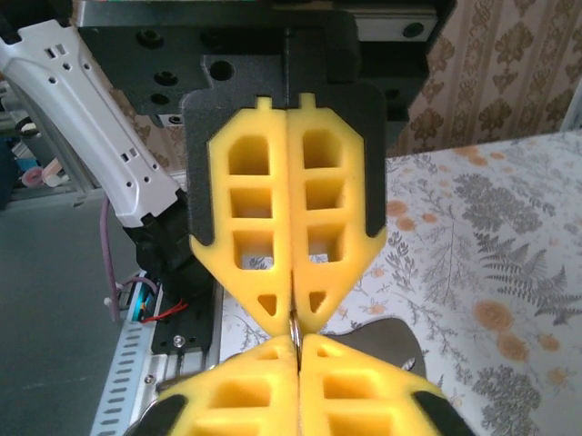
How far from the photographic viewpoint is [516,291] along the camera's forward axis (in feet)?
1.408

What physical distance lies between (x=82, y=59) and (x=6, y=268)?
16.86 inches

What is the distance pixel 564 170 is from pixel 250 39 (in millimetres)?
683

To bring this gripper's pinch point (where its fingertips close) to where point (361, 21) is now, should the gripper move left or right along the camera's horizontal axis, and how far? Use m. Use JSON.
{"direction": "right", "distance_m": 0.018}

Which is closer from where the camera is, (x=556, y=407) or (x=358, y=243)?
(x=358, y=243)

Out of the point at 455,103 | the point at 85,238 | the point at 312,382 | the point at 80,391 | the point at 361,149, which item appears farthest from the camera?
the point at 455,103

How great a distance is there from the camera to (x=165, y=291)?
0.451 meters

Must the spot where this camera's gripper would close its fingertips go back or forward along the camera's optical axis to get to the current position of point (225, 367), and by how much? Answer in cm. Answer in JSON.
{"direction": "back", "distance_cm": 2.0}

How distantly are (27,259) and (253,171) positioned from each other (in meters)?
0.648

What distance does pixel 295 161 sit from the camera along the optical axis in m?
0.089

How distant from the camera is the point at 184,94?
112 mm

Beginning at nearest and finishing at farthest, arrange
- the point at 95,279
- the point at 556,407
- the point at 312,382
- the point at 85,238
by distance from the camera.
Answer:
the point at 312,382 < the point at 556,407 < the point at 95,279 < the point at 85,238

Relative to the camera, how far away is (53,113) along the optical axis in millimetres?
326

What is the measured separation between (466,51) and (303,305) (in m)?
0.703

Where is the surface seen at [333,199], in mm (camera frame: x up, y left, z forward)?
(5, -11, 98)

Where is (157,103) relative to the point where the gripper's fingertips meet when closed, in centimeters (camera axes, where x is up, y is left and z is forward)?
(7.4, 4.7, 2.5)

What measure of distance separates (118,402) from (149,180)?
0.245 m

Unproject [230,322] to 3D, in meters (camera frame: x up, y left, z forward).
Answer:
(-0.131, 0.079, 0.444)

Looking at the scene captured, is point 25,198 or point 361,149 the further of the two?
point 25,198

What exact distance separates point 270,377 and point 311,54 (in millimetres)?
76

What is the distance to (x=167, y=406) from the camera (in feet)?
0.198

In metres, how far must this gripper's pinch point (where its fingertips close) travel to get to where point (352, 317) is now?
0.353

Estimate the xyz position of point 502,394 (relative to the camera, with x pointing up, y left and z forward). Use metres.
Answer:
(-0.174, -0.205, 0.344)

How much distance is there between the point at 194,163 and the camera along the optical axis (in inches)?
3.43

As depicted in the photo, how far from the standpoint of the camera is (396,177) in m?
0.628

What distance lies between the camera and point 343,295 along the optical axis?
9.3cm

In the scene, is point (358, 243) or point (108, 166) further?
point (108, 166)
